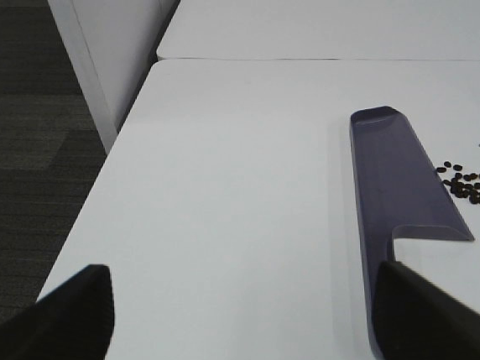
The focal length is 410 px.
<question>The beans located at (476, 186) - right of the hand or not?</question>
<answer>yes</answer>
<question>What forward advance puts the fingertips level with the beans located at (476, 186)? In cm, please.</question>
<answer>34.0 centimeters</answer>
